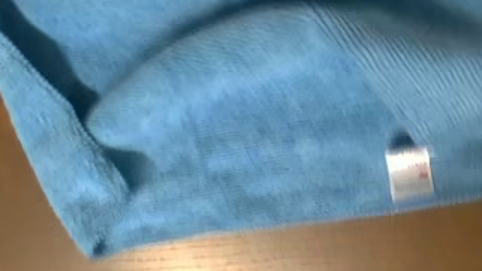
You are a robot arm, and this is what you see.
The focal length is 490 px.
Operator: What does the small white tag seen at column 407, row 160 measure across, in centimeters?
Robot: Approximately 2.0 cm.
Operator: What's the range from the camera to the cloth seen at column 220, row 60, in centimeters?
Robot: I'd say 23.0 cm.
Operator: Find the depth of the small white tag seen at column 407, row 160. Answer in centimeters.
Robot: Close to 24.5 cm.
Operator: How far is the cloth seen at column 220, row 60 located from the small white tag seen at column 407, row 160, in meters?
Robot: That's roughly 0.106 m.
